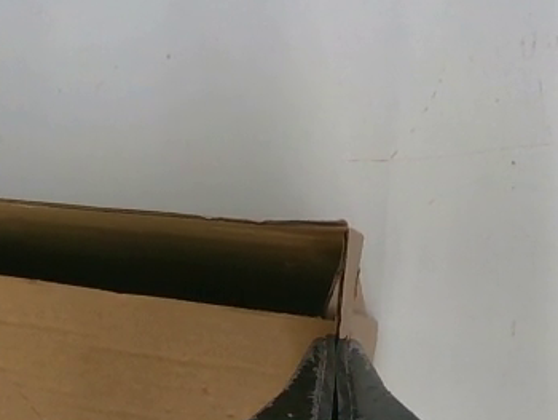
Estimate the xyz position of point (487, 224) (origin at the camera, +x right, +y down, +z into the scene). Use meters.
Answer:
(0.125, 0.008, 0.365)

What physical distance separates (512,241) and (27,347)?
0.269 metres

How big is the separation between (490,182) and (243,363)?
23.4cm

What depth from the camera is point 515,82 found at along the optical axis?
0.383 meters

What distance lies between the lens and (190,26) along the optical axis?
43.5 centimetres

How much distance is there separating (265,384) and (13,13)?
1.233 ft

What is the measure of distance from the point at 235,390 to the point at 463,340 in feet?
0.659

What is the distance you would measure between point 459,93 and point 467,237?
91mm

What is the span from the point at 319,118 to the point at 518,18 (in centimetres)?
14.0

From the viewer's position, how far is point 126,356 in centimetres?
20.2

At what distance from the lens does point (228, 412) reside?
192 mm

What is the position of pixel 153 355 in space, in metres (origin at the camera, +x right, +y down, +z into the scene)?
(-0.040, 0.047, 0.200)

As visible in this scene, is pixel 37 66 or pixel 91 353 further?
pixel 37 66

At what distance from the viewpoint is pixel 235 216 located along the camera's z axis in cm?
39.7

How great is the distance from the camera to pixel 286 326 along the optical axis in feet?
0.632

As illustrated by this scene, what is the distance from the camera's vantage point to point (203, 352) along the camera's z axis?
19.7cm

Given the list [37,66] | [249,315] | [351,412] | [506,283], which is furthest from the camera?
[37,66]

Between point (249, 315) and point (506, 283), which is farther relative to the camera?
point (506, 283)

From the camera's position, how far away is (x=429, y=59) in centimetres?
39.7

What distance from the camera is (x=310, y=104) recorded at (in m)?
0.405

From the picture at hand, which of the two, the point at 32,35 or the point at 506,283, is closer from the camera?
the point at 506,283

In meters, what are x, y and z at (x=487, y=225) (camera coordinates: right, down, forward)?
(0.125, 0.009, 0.365)

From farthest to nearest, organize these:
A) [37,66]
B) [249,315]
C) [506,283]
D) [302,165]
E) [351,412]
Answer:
1. [37,66]
2. [302,165]
3. [506,283]
4. [249,315]
5. [351,412]
